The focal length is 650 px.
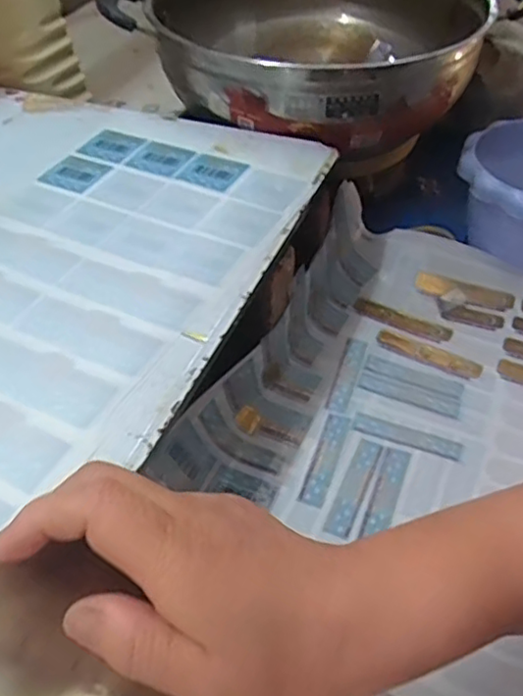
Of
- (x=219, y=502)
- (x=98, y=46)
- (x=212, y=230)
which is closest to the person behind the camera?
(x=219, y=502)

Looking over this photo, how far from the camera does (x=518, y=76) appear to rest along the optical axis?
747 millimetres

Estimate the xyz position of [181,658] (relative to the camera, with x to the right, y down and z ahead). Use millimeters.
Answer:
(-28, 107, 226)

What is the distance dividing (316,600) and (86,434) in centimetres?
17.4

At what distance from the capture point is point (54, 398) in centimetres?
37.8

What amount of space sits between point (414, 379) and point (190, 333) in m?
0.227

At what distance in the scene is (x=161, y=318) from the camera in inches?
16.36

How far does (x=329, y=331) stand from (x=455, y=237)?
0.185 m

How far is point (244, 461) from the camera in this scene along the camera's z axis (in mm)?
494

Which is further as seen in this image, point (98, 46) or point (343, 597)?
point (98, 46)

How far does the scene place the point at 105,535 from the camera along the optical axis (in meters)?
0.225

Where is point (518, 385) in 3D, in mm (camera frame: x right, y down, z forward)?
(214, 32, 533)

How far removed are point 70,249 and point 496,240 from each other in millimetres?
379

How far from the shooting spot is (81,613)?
234 mm

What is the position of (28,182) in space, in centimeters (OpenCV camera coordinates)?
(-19.1, -13.6, 53.8)

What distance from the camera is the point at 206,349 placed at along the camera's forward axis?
1.301 ft

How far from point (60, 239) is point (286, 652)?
34.9cm

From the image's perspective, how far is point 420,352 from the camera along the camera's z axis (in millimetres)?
565

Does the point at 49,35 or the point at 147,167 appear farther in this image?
the point at 49,35

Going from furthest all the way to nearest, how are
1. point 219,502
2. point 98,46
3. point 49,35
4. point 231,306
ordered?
point 98,46 → point 49,35 → point 231,306 → point 219,502

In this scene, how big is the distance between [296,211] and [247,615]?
32.6 cm

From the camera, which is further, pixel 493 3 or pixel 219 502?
pixel 493 3

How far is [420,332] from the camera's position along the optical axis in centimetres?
58.0
